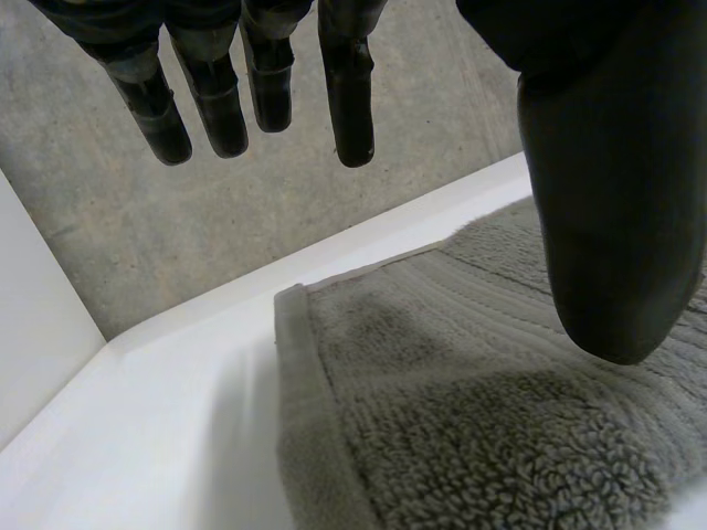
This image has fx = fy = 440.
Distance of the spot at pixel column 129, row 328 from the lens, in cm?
54.3 centimeters
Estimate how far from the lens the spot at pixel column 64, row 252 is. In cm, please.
51.3 centimeters
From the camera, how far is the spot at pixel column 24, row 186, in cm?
49.2 centimeters
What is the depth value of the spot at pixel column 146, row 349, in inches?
16.2 inches
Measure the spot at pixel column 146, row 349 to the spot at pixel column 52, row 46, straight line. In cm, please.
35.4 centimeters
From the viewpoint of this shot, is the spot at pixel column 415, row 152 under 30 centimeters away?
No
